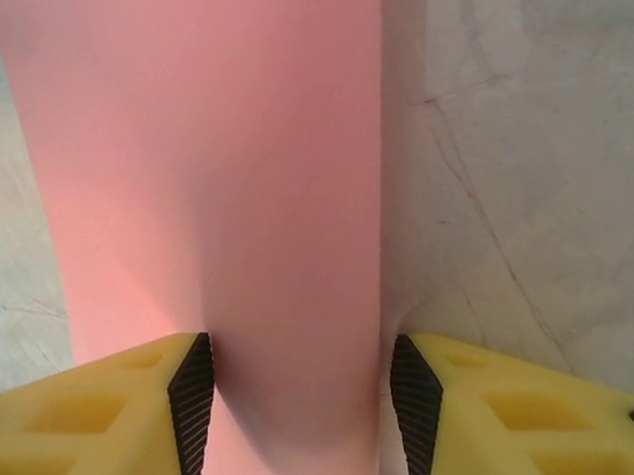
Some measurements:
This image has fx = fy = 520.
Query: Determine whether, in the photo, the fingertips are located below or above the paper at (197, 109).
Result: below
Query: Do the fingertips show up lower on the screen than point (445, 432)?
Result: no
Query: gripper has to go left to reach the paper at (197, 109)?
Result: yes
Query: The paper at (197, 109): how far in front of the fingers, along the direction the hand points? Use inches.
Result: 0.8 in
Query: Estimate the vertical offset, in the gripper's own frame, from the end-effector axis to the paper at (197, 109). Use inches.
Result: 1.6 in up
